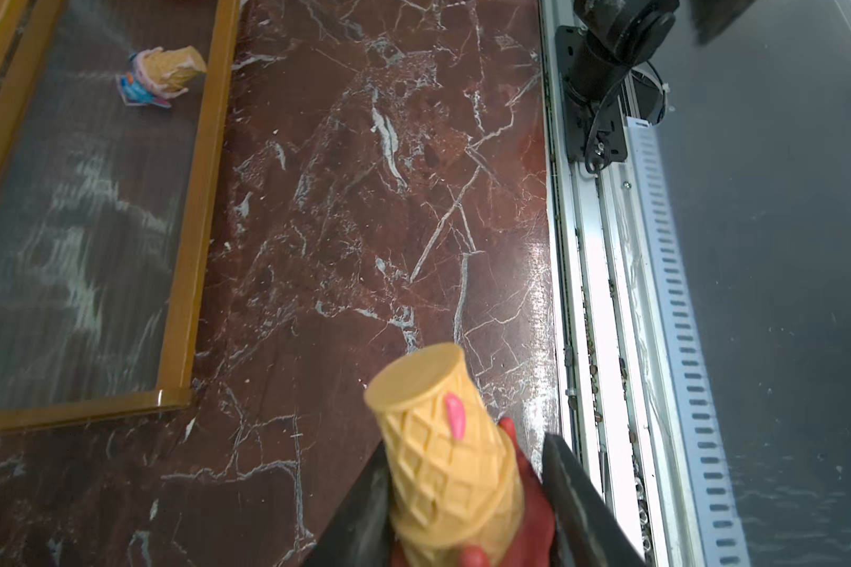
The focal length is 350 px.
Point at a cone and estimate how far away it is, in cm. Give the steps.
Pixel: (458, 489)
Endpoints: (391, 471), (512, 444)
Apparent span = √((512 − 391)² + (471 − 444)²) = 124 px
True span ≈ 2.7 cm
Depth = focal length × true span ÷ apparent span = 350 × 2.7 ÷ 124 = 7.6 cm
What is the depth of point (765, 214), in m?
0.415
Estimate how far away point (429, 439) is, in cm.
6.9
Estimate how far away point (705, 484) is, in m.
0.305
